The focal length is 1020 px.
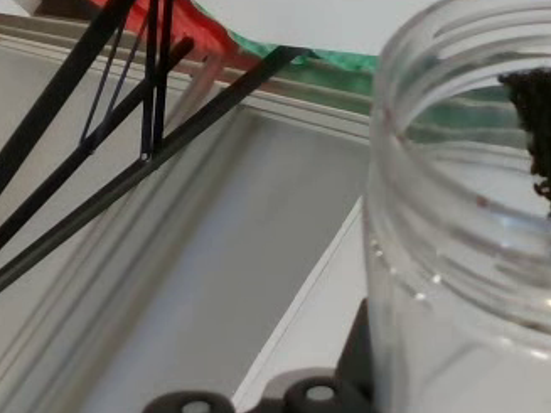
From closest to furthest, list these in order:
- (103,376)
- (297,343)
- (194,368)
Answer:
(297,343) < (194,368) < (103,376)

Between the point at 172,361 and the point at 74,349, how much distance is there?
144mm

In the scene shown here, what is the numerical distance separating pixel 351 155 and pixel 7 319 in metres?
0.555

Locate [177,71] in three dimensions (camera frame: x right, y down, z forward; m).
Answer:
(-0.115, -0.159, 1.202)

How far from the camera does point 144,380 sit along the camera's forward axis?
1030 mm

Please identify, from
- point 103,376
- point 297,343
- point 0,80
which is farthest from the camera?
point 0,80

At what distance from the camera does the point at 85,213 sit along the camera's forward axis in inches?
32.28

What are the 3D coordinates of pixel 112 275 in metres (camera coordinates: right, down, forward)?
(-0.174, 0.074, 1.108)

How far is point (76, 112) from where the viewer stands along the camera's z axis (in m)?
1.555

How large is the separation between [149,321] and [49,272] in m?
0.190

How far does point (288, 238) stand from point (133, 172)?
0.209 m

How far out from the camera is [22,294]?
1.278 meters

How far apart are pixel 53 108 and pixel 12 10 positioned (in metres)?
0.461

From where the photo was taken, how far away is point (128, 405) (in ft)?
3.359

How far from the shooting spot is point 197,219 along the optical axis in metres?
1.113

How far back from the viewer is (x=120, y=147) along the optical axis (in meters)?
1.337

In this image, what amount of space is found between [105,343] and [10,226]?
19.2 centimetres

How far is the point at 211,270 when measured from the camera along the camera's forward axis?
1.047 meters

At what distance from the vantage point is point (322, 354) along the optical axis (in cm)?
85.1

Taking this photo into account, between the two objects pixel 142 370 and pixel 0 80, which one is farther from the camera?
pixel 0 80

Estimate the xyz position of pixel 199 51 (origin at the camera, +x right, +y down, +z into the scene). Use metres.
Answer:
(-0.085, -0.174, 1.144)

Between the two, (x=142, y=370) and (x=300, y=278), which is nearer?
(x=300, y=278)

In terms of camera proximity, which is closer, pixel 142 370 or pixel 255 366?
pixel 255 366
